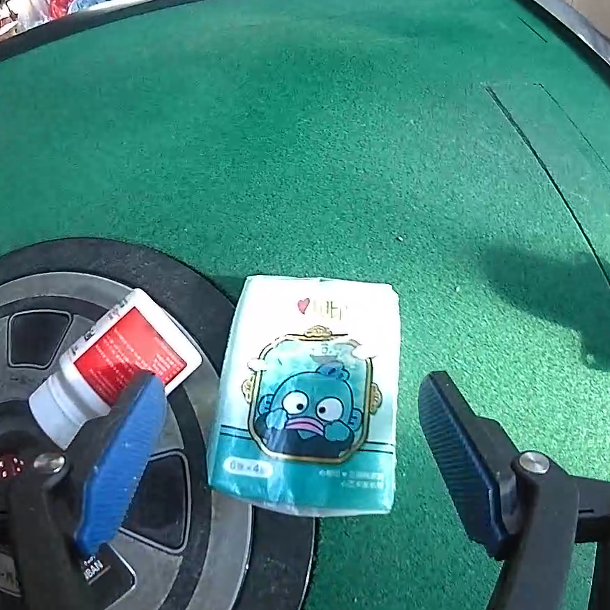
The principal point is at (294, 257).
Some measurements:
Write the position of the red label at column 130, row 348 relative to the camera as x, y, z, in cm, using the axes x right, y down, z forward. (-5.0, 2.6, 12.5)
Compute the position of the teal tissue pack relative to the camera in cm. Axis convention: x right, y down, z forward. (0.4, 4.7, 12.3)
